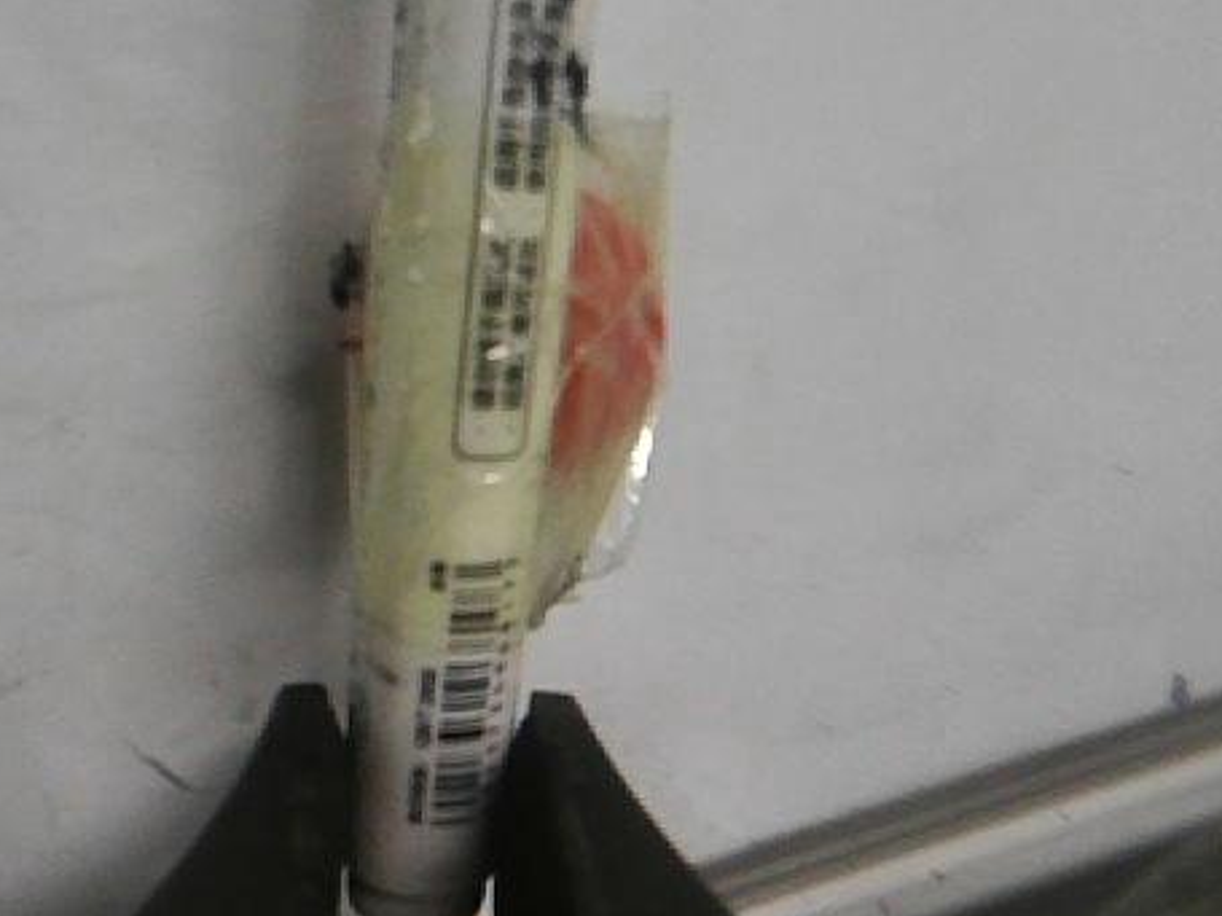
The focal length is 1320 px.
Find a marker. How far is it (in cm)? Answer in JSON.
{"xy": [468, 259], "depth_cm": 9.8}
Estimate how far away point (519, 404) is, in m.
0.103
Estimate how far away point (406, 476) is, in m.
0.104
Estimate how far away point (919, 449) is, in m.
0.164
